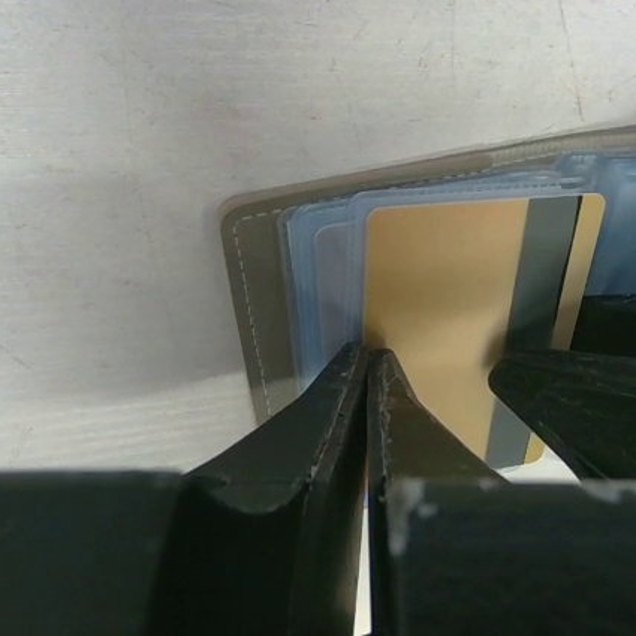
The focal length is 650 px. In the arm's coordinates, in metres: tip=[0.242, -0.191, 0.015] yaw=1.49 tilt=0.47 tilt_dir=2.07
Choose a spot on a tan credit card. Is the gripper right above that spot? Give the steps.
Tan credit card: at (479, 265)
Spot straight below the gripper: (353, 332)
Offset right in the picture ≈ 0.028 m
Offset up in the picture ≈ 0.019 m
Picture right, in the arm's axes = (cos(yaw), sin(yaw)) = (cos(1.49), sin(1.49)) = (0.081, 0.997)
Picture up, in the arm's axes = (-sin(yaw), cos(yaw)) = (-0.997, 0.081)
Move = offset right × picture right + offset up × picture up = 0.028 × (0.081, 0.997) + 0.019 × (-0.997, 0.081) = (-0.017, 0.029) m
Target = tip + move = (0.242, -0.191) + (-0.017, 0.029) = (0.225, -0.162) m
Length of the move = √((-0.017)² + 0.029²) = 0.034 m
Lined up (within 0.02 m)? 0.034 ≥ 0.02, so no
